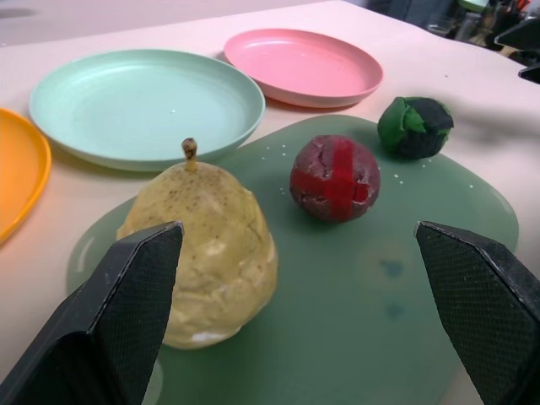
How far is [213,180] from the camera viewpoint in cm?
13.6

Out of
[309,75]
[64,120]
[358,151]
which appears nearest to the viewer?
[358,151]

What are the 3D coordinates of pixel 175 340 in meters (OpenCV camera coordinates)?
(-0.040, 0.058, 0.140)

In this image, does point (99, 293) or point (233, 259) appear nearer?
point (99, 293)

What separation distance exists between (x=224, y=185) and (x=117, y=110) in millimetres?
225

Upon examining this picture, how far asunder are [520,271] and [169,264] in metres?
0.081

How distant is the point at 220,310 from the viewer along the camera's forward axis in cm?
13.6

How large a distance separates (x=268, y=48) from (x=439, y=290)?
426 millimetres

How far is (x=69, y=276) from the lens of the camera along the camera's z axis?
0.599 feet

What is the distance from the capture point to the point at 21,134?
0.821 feet

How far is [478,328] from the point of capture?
0.072m

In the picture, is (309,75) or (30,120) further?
(309,75)

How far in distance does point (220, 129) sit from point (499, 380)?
0.896ft

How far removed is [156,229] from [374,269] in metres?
0.162

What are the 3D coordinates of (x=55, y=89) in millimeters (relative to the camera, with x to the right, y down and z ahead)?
(-190, -102, 291)

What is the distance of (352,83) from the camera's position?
413mm

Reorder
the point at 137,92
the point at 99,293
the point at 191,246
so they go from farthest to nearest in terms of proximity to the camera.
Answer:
the point at 137,92, the point at 191,246, the point at 99,293

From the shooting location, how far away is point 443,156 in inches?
12.50

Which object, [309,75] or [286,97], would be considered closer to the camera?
[286,97]

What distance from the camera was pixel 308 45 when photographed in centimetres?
46.8

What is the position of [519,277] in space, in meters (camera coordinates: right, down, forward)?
(0.050, 0.015, 0.065)

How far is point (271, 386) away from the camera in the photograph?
155 mm

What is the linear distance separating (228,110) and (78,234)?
0.596 feet
